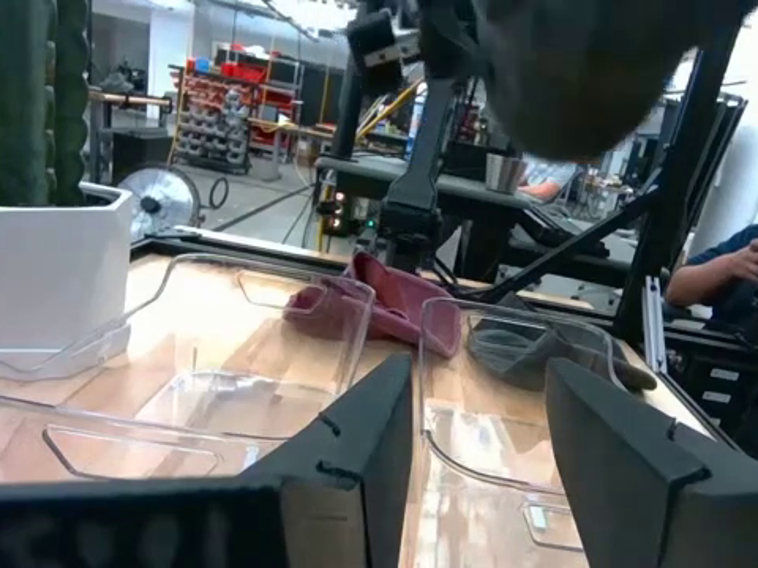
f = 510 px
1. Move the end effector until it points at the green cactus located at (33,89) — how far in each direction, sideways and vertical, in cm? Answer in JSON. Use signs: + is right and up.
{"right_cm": -30.4, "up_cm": 6.7}
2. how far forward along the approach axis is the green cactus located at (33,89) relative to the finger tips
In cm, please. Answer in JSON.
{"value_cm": 29.3}
